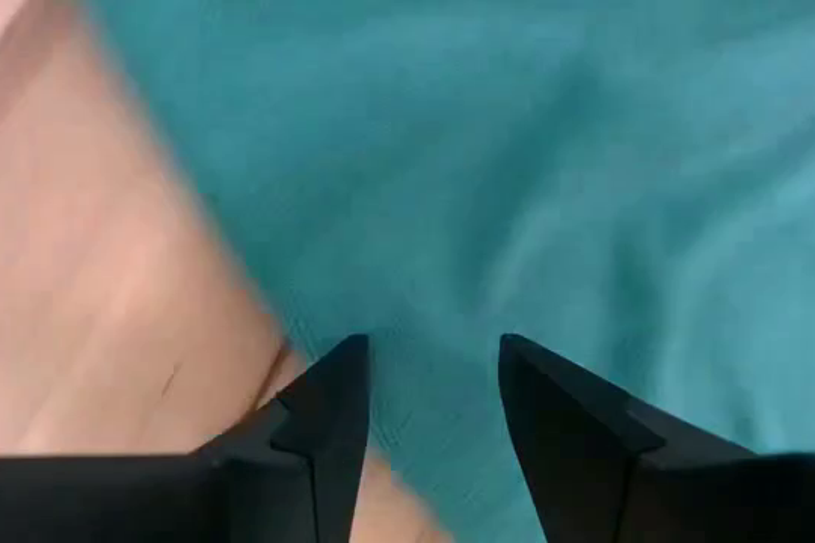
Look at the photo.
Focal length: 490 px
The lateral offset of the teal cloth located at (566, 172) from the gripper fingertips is 3.5 cm right.
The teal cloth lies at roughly 12.9 cm from the camera.
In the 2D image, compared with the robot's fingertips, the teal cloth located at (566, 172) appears higher.
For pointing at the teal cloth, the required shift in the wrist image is up.
